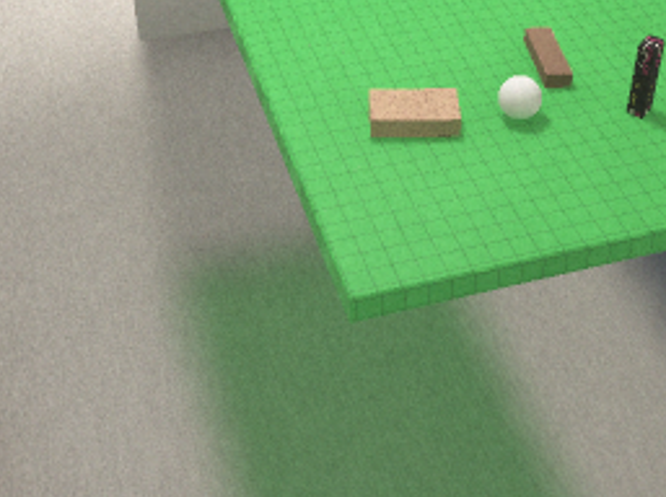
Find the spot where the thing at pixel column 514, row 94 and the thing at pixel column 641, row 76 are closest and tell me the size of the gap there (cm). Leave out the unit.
8.8

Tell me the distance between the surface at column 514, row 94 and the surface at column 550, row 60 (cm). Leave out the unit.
9.8

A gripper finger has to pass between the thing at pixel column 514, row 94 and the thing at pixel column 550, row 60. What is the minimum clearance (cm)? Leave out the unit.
3.4

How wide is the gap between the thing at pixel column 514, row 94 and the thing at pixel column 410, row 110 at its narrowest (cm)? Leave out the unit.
4.0

